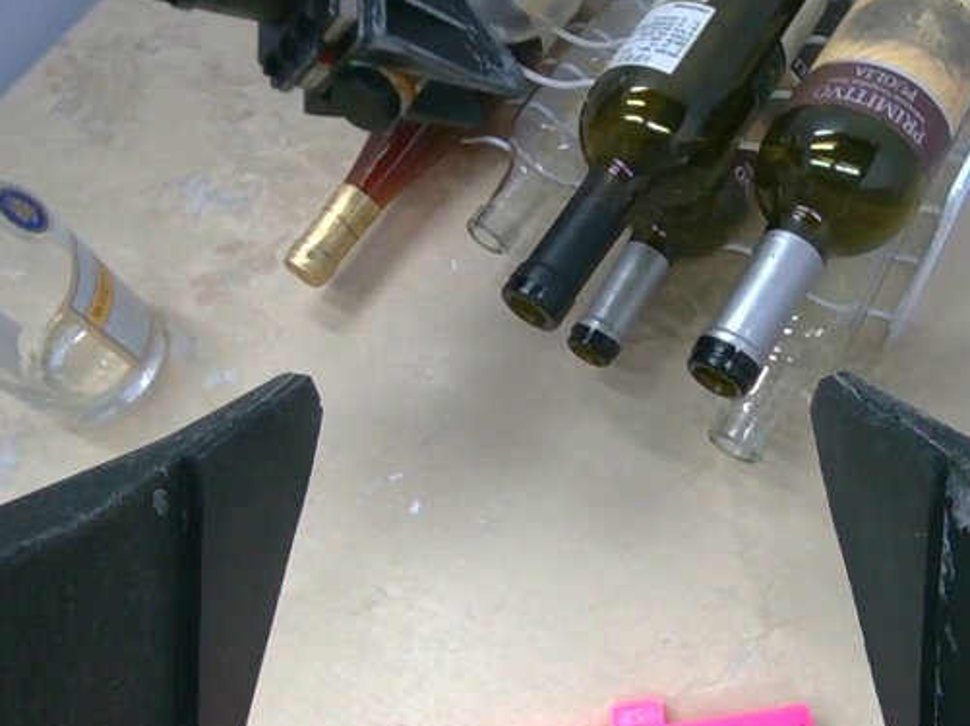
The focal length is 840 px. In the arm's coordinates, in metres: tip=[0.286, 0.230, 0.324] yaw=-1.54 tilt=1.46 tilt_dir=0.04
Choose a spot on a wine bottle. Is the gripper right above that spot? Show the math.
Wine bottle: at (856, 140)
Going straight down, the gripper lands at: (637, 670)
Offset right in the image ≈ 0.104 m
Offset up in the image ≈ 0.175 m
Image right, in the arm's axes = (cos(yaw), sin(yaw)) = (cos(-1.54), sin(-1.54)) = (0.031, -1.000)
Image up, in the arm's axes = (-sin(yaw), cos(yaw)) = (1.000, 0.031)
Move = offset right × image right + offset up × image up = 0.104 × (0.031, -1.000) + 0.175 × (1.000, 0.031) = (0.178, -0.099) m
Goal = tip + move = (0.286, 0.230) + (0.178, -0.099) = (0.464, 0.131) m
Length of the move = √(0.178² + (-0.099)²) = 0.204 m
Lined up (within 0.02 m)? 0.204 ≥ 0.02, so no
